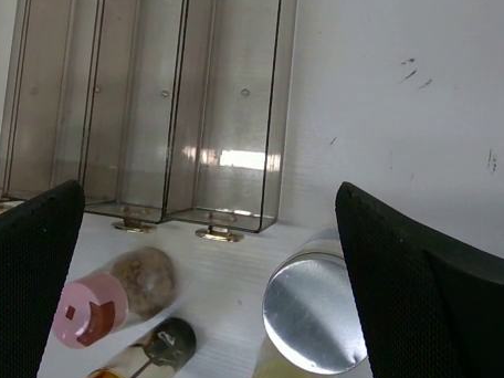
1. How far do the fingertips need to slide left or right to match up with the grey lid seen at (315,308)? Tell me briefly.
Something like 0.050 m to the right.
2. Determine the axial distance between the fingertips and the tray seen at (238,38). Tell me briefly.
Roughly 0.240 m.
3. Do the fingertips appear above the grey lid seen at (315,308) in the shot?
Yes.
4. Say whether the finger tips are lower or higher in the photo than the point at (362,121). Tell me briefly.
The finger tips are lower in the photo.
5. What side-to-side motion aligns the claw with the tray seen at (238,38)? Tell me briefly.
Around 0.016 m to the right.
